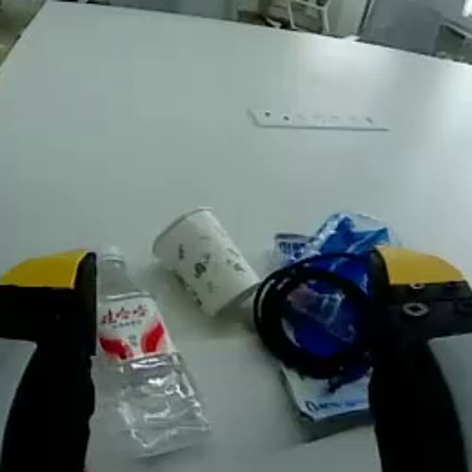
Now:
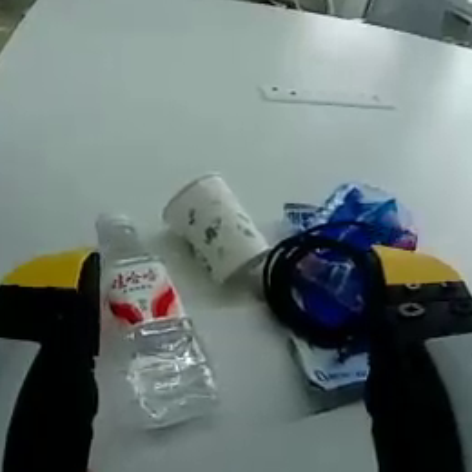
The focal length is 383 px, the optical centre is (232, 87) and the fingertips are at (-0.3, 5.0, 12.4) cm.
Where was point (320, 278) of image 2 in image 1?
[311, 310]
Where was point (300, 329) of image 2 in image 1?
[290, 360]
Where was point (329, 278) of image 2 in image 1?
[319, 310]
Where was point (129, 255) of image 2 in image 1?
[119, 290]
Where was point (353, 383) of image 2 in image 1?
[342, 414]
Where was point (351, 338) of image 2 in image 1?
[342, 368]
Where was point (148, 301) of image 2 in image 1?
[138, 337]
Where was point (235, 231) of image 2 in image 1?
[224, 266]
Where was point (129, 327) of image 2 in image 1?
[119, 362]
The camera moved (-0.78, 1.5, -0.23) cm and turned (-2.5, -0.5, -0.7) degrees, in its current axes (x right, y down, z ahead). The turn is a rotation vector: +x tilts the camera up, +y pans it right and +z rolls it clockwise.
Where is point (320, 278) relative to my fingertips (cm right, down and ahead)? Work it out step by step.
In image 1: (311, 310)
Lens distortion: too large to triangulate
Estimated depth ≈ 29.5 cm
Right of the camera ≈ 7.6 cm
Down from the camera ≈ 16.5 cm
Offset = (right, down, depth) - fingertips = (7.6, 16.5, 29.5) - (-0.3, 5.0, 12.4) = (7.9, 11.5, 17.1) cm
Between the fingers? no
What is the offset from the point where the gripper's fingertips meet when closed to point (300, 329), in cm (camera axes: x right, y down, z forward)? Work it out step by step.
In image 1: (290, 360)
Lens distortion: noticeable, but triangulation still works here
Corrected for the turn = (290, 360) rotated by (2.5, 0.5, 0.7) degrees = (289, 337)
Parallax in x = 289 - 300 = -11 px
Pixels from centre = 289 - 232 = 57 px
Depth = (focal length * move right - pixels from centre * move ahead) / parallax = (383 * (-0.78) - 57 * (-0.23)) / (-11) = (-298.74 - (-13.11)) / (-11) = -285.63 / (-11) = 26.0 cm
Right of the camera ≈ 5.5 cm
Down from the camera ≈ 19.5 cm
Offset = (right, down, depth) - fingertips = (5.5, 19.5, 26.0) - (-0.3, 5.0, 12.4) = (5.8, 14.5, 13.6) cm
Between the fingers? no
